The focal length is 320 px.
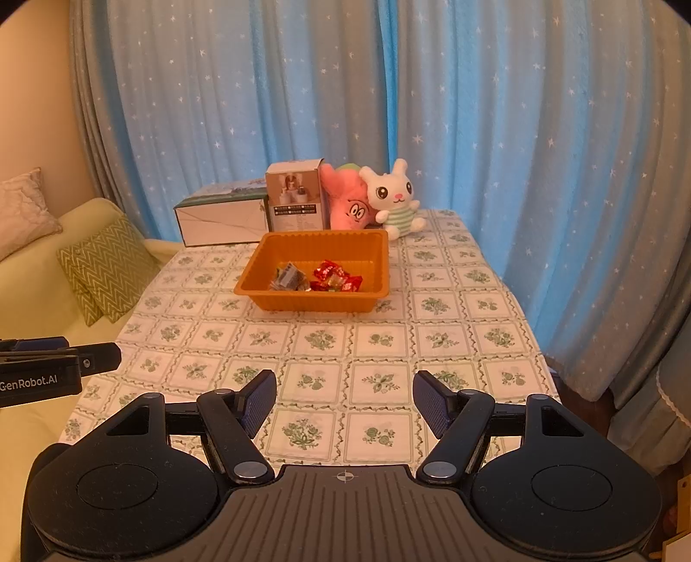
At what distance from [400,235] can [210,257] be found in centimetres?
49.0

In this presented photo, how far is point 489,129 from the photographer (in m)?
0.789

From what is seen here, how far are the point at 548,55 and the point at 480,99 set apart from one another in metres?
0.266

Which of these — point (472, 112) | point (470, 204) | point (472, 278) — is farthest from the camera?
point (470, 204)

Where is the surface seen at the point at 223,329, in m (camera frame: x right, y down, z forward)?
(-0.226, 0.057, 0.572)

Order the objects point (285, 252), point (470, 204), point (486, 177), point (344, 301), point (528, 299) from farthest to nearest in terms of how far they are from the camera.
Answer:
point (528, 299), point (470, 204), point (486, 177), point (285, 252), point (344, 301)

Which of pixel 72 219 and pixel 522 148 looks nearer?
pixel 522 148

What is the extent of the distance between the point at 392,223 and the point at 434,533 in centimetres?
76.0

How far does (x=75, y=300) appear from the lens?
1.106m

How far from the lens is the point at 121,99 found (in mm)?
1002

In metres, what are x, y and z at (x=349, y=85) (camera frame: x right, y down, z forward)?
(0.013, -0.608, 0.781)

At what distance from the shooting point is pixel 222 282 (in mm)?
694

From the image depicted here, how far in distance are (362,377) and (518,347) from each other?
0.266 m

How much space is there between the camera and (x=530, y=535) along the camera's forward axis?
3.5 cm

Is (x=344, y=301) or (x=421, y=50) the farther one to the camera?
(x=421, y=50)

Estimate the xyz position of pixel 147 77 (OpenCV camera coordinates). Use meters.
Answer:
(-0.853, -0.956, 0.952)

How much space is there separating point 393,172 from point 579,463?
790 millimetres

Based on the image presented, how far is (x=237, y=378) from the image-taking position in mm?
479

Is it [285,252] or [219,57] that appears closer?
[285,252]

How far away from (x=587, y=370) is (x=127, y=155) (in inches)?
92.49

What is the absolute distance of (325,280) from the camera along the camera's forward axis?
0.643m

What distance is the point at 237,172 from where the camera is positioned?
3.606 feet

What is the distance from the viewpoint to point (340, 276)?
638 mm
